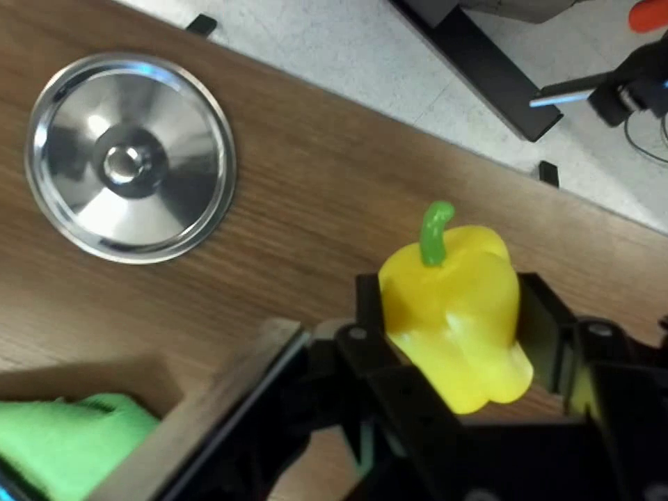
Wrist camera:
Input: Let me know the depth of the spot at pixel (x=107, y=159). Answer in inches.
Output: 9.8 in.
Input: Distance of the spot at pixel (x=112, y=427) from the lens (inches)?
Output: 10.4 in.
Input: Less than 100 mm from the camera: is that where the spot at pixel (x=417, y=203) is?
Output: No.
